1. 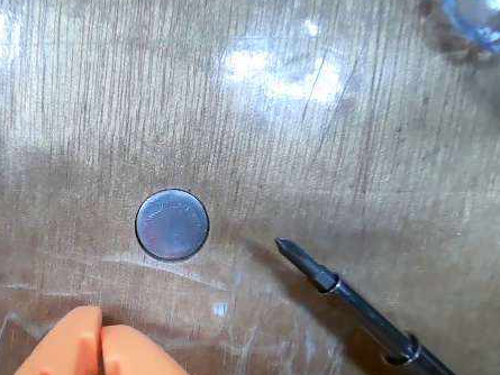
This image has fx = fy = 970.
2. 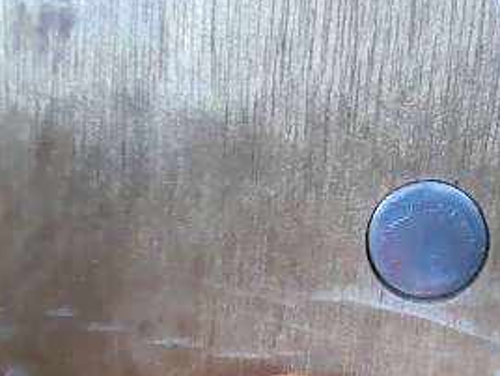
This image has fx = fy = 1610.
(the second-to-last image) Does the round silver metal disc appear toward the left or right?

Left

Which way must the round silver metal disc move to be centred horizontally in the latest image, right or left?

Left

